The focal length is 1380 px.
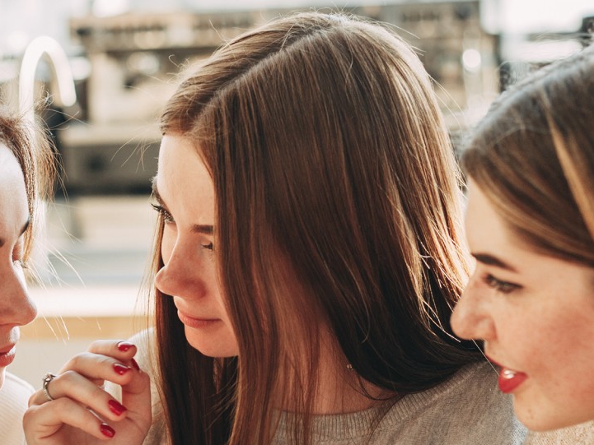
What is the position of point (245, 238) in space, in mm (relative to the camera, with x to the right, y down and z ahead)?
(-45, 15, 1222)

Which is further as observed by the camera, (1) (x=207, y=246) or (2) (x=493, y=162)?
(1) (x=207, y=246)

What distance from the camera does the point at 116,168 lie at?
336 cm

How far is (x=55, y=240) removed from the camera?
3.28 m

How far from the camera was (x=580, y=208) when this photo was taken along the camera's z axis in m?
0.94

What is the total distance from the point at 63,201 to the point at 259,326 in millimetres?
2237

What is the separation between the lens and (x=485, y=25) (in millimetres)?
3299

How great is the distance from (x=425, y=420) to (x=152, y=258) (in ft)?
1.10

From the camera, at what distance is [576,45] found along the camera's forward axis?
3700 mm

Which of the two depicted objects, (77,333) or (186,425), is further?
(77,333)

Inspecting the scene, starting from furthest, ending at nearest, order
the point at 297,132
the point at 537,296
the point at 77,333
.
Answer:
the point at 77,333, the point at 297,132, the point at 537,296

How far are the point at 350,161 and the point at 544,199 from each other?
315 mm

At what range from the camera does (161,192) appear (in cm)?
128

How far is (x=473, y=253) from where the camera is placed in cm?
101

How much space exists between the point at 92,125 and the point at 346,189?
7.38ft

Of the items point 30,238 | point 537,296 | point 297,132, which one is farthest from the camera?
point 30,238

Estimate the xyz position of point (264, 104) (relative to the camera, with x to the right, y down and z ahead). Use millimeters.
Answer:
(-29, -106, 1249)

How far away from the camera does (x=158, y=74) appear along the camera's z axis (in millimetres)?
3392

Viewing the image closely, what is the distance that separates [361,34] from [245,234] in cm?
23

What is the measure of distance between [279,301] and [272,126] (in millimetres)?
158

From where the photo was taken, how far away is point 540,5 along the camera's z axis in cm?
414

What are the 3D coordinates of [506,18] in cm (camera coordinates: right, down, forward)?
(51, -50, 344)

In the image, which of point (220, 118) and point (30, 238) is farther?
point (30, 238)
